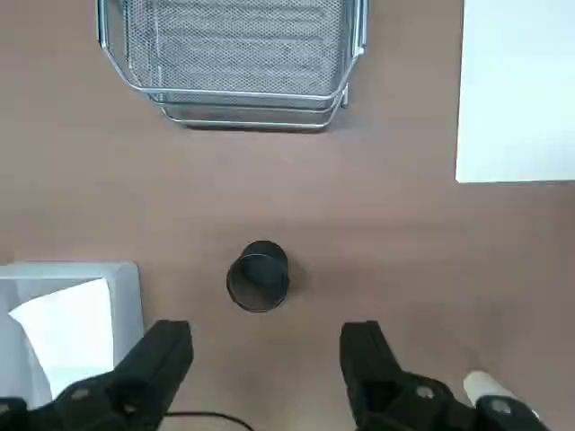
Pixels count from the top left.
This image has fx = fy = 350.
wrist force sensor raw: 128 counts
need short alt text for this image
Black robot parts over a brown tabletop with a wire basket, a dark cup and a grey bin.
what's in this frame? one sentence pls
A top-down view of a brown surface with a metal mesh basket, a small black cup-like object, a grey bin with something white in it, a flat white panel at the right, and black robot parts along the bottom edge.
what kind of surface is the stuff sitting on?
It's a plain, smooth brown surface, probably a tabletop.
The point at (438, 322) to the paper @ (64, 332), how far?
around 66.7 cm
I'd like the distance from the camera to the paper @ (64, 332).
around 61.9 cm
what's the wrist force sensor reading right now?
The wrist force sensor reads 128 counts.
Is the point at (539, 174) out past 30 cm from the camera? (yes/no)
yes
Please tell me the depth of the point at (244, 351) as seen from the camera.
around 62.1 cm
